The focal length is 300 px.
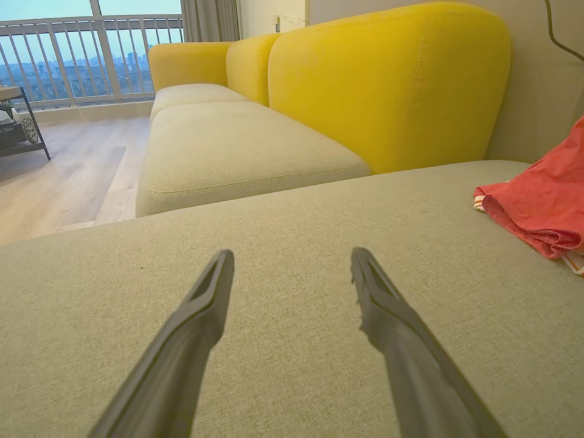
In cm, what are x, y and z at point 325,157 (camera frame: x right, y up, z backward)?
(8.1, 15.1, -72.4)

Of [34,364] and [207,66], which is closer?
[34,364]

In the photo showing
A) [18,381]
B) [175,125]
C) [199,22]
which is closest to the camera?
[18,381]

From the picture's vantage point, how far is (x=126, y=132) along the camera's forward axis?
92.41 inches

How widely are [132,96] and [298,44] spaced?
109.46 inches

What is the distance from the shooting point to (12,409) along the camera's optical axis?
187mm

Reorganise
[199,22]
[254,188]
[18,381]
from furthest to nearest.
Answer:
1. [199,22]
2. [254,188]
3. [18,381]

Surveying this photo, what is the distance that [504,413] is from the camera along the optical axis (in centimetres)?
19.2

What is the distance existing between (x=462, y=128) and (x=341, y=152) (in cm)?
29.3

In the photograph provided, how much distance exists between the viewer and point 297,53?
110.5 centimetres

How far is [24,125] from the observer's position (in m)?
1.980

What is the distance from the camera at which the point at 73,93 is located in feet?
9.720

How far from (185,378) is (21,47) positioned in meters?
4.037

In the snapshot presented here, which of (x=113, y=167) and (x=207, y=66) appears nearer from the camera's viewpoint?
(x=113, y=167)

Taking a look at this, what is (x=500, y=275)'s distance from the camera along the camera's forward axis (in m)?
0.289

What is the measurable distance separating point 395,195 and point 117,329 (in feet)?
1.242

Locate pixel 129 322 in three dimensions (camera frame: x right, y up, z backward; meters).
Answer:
(-0.136, -0.086, -0.246)

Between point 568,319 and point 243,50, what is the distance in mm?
1978

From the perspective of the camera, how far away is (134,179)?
1.496 m

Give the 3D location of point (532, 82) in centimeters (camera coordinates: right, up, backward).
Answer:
(55.1, 31.3, -65.2)

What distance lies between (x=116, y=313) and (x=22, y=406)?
8.4 cm

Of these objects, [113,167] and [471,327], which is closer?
[471,327]

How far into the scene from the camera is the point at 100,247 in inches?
13.92
